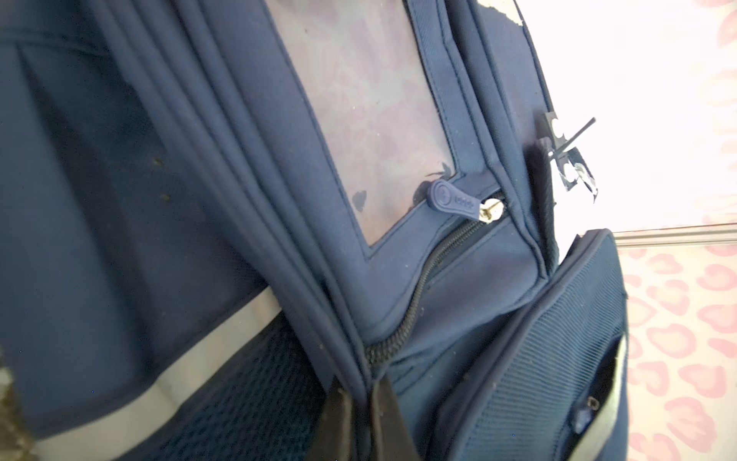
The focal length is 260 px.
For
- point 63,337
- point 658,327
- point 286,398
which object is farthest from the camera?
point 658,327

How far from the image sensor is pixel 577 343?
16.0cm

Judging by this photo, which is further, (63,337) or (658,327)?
(658,327)

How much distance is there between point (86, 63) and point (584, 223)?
0.255 meters

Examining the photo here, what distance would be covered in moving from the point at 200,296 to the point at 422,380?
8.9 cm

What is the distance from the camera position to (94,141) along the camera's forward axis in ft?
0.224

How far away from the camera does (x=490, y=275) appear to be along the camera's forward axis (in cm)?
11.9

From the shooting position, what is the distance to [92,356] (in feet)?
0.215

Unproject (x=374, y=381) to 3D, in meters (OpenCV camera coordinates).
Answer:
(0.005, 0.043, 0.078)

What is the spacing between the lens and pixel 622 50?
14.25 inches

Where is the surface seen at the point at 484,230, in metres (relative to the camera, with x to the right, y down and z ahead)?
(0.061, 0.000, 0.126)

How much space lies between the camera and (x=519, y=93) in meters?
0.162

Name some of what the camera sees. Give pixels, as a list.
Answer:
- clear window (370, 119)

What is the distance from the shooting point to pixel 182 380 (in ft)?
0.247

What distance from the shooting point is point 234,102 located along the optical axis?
0.203 feet

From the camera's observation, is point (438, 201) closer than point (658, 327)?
Yes

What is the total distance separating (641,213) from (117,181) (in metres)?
0.923

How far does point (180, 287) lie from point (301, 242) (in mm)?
41
